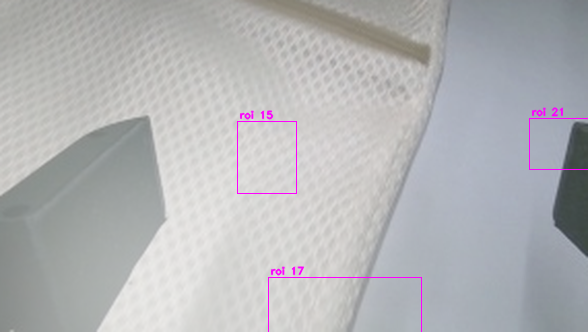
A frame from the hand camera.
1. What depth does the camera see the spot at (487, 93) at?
About 16.4 cm.
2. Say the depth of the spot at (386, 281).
About 13.5 cm.
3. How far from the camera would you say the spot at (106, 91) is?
About 15.5 cm.
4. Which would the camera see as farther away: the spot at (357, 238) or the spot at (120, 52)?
The spot at (120, 52).
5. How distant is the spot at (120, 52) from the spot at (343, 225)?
About 9.9 cm.
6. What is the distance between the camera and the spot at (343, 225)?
About 13.6 cm.
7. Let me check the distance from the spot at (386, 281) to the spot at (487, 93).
About 8.2 cm.
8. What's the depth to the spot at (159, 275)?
About 13.0 cm.
